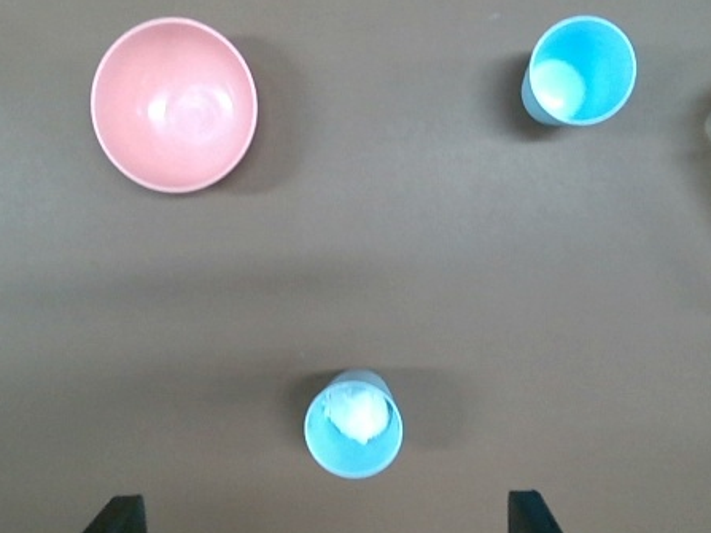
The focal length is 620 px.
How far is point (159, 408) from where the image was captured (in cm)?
56.7

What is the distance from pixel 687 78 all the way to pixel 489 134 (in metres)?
0.172

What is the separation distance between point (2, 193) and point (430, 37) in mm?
405

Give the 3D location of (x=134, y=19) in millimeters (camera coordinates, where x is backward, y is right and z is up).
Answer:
(-538, -191, 214)

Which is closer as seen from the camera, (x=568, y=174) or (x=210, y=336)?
(x=568, y=174)

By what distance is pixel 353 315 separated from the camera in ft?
1.797

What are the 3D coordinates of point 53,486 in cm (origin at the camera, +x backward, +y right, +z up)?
(-58.1, -28.6, -20.8)

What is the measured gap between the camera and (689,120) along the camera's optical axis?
1.682 feet

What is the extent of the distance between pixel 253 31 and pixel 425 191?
0.202 m

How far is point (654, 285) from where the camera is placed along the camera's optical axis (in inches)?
20.73

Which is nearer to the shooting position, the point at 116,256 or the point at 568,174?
the point at 568,174

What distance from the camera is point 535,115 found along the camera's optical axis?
504 millimetres

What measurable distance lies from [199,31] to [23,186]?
8.66 inches

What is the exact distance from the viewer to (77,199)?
21.89 inches

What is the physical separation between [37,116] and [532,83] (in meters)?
0.425

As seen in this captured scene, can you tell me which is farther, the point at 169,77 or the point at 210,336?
the point at 210,336

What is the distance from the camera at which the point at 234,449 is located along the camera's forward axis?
56.6 centimetres

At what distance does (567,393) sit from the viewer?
21.26 inches

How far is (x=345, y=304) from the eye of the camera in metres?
0.547

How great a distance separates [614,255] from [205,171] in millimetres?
357

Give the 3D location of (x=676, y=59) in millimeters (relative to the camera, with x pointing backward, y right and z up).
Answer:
(-509, 270, 174)
